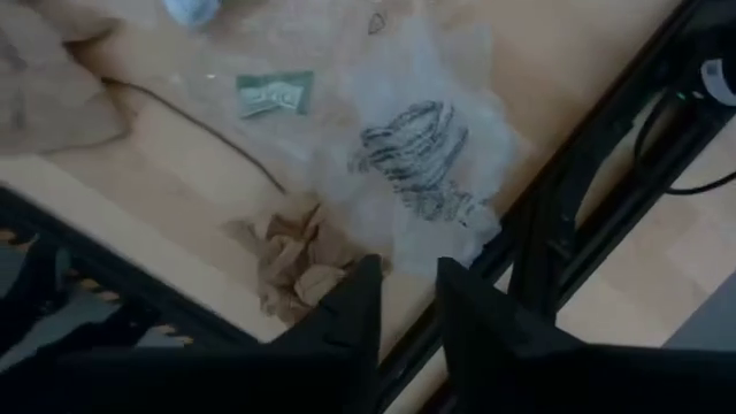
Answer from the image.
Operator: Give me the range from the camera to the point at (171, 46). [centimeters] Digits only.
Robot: 24.0
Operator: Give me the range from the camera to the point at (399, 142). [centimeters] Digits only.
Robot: 26.2
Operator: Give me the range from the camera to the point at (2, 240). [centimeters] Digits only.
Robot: 25.7
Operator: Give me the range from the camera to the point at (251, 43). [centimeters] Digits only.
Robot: 24.3
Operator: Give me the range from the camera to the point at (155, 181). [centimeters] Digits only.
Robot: 25.7
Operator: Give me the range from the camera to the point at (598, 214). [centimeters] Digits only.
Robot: 28.3
